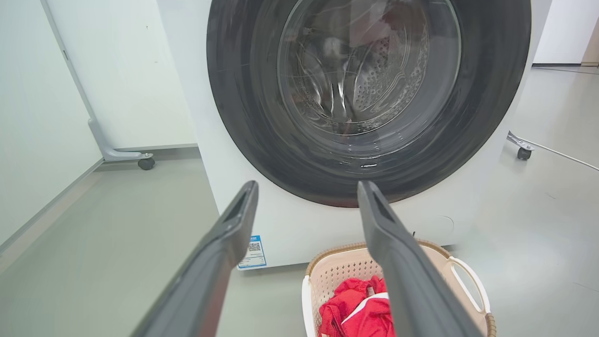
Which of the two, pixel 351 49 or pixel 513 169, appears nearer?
pixel 351 49

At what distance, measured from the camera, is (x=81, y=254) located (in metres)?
0.698

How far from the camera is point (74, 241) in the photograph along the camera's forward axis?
0.743m

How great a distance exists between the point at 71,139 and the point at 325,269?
106.7cm

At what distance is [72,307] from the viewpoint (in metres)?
0.559

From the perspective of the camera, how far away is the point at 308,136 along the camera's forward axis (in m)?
0.464

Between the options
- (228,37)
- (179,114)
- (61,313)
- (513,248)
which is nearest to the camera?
(228,37)

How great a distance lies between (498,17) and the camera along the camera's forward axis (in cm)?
35.6

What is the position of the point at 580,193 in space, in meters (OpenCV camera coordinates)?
(1.126, 0.096, 0.914)

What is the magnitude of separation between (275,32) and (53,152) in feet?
3.105

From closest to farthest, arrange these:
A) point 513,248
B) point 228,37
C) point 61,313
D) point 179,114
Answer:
1. point 228,37
2. point 61,313
3. point 513,248
4. point 179,114

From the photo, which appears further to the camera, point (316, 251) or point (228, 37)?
point (316, 251)

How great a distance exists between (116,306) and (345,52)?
736 millimetres

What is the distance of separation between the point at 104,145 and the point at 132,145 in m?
0.119

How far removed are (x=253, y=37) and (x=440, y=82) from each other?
0.327m

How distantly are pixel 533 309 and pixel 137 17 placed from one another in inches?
58.10

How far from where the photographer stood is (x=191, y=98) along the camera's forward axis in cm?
42.5

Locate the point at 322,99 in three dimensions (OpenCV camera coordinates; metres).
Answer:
(0.041, -0.123, 0.459)

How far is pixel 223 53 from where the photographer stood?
37.7cm

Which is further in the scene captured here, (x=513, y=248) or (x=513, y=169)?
(x=513, y=169)

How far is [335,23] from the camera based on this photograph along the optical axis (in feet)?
1.300

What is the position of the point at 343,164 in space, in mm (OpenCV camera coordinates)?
(83, -8, 474)

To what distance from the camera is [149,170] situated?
44.11 inches
